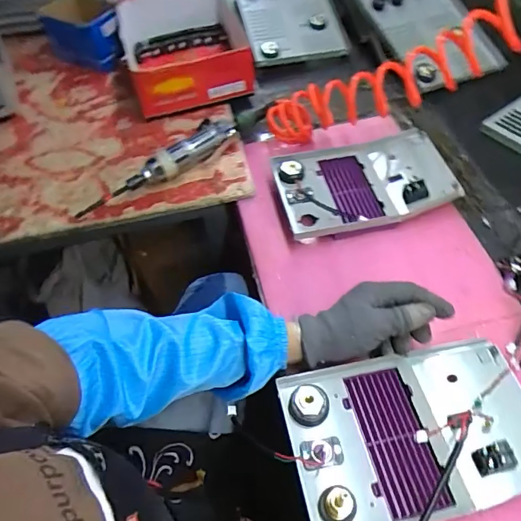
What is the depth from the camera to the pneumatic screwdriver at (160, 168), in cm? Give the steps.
Edges: (74, 218), (270, 103)
Actual span parallel to the image plane ≈ 34.6 cm
Apparent span = √((270 − 74)² + (218 − 103)²) = 227 px
Focal length ≈ 450 px
Distance from the camera = focal length × actual span / apparent span = 450 × 34.6 / 227 = 68.6 cm
